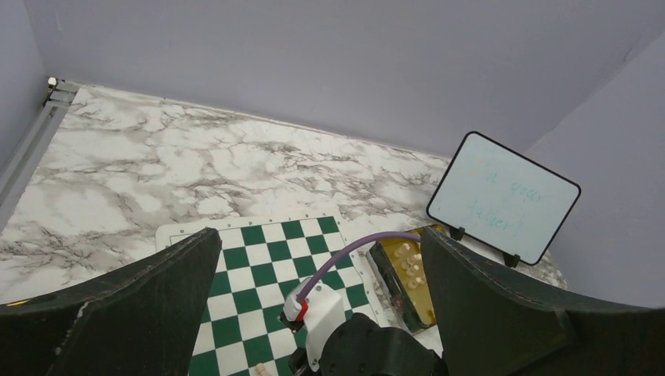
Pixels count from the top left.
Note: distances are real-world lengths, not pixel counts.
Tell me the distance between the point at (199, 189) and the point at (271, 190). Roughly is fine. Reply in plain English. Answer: Around 5 in.
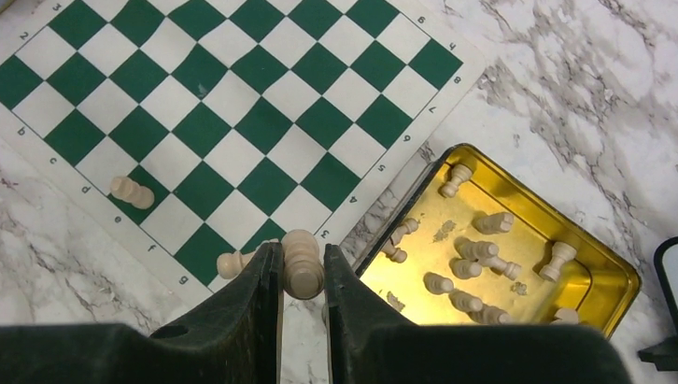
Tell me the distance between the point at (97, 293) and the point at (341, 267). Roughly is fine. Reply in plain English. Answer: Around 11 in.
